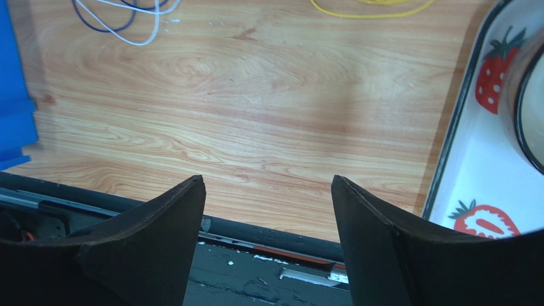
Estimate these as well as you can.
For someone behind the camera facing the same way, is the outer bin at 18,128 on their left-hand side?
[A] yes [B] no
A
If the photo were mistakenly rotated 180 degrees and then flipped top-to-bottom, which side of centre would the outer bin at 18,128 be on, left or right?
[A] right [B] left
A
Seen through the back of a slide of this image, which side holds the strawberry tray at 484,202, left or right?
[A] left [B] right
A
